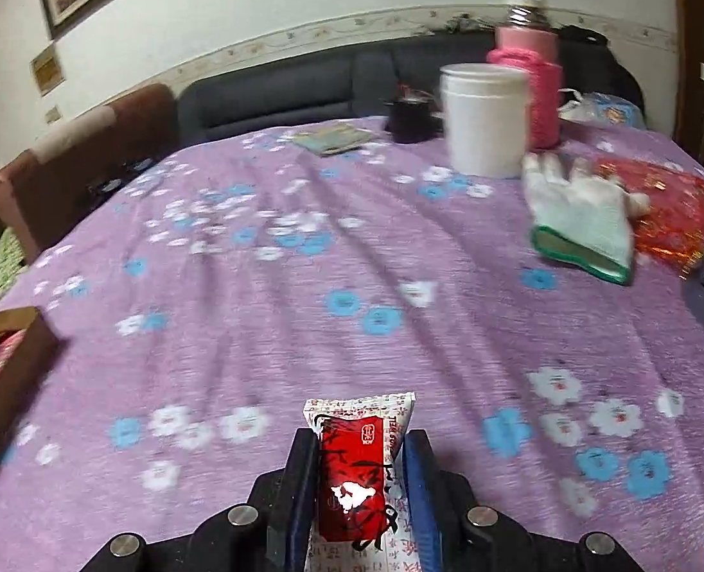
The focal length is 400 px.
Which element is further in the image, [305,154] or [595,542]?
[305,154]

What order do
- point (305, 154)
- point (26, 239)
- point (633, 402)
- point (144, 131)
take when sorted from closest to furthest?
point (633, 402), point (305, 154), point (26, 239), point (144, 131)

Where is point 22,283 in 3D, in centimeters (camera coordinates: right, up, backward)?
(-44.8, 2.2, -40.0)

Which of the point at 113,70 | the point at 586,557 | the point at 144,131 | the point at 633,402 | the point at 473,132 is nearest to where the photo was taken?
the point at 586,557

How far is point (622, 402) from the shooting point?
0.151m

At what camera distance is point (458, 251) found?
0.260 m

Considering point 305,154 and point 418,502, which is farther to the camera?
point 305,154

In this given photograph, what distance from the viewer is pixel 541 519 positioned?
119 millimetres

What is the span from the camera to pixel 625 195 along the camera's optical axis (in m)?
0.241

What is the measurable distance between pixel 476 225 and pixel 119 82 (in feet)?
7.419

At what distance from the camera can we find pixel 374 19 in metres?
1.351

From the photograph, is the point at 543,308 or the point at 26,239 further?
the point at 26,239

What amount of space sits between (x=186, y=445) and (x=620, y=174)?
1.357ft

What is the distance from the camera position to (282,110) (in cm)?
143.2

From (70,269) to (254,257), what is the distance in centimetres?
27.7

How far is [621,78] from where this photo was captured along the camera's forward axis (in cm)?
102.5

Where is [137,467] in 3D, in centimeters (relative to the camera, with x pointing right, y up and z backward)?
(-11.6, -9.3, -17.2)

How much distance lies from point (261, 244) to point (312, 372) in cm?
15.0

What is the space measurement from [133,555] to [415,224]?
10.91 inches

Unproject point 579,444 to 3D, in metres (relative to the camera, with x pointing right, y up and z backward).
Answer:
(0.099, -0.066, -0.140)

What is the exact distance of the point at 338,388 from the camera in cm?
19.4

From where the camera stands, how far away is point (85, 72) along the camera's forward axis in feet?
5.478

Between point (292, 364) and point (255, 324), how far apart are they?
0.046 metres
